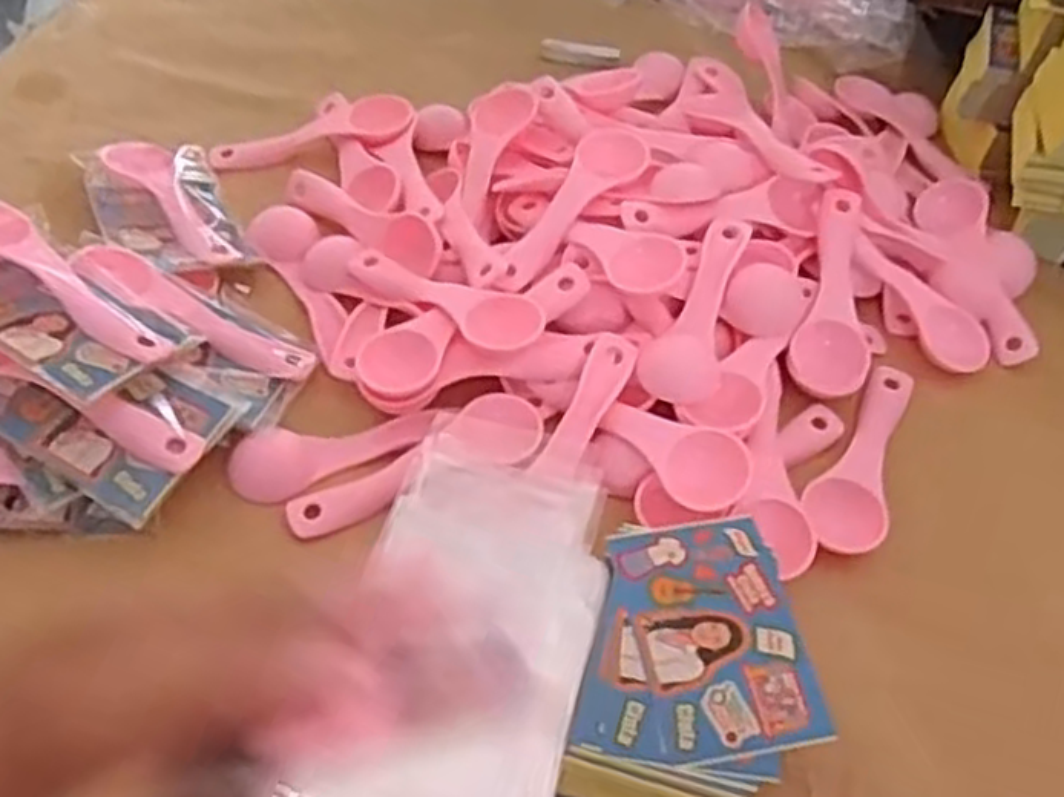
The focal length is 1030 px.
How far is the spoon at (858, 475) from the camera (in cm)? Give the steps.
Opposite edges: (879, 365), (846, 555)
Actual size across the view ≈ 8.5 cm
Size in pixels = √((879 - 846)² + (555 - 365)²) = 193 px
Depth = focal length · actual size / size in pixels = 1030 · 8.5 / 193 = 45.4 cm
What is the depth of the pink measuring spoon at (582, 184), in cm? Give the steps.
Opposite edges: (496, 285), (643, 140)
Actual size across the view ≈ 9.9 cm
Size in pixels = √((643 - 496)² + (285 - 140)²) = 206 px
Depth = focal length · actual size / size in pixels = 1030 · 9.9 / 206 = 49.5 cm
